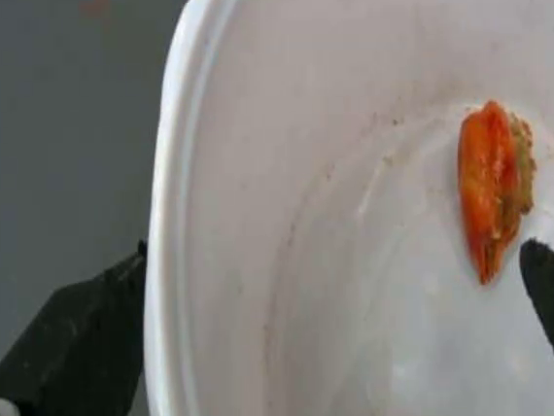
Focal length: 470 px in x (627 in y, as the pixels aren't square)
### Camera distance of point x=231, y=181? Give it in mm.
about 123mm

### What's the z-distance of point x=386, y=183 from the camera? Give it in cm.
about 19.6cm

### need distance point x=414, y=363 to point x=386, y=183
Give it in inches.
about 2.3in

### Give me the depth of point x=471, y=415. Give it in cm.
about 16.2cm

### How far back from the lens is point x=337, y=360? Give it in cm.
about 16.7cm

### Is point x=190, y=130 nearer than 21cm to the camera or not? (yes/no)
yes

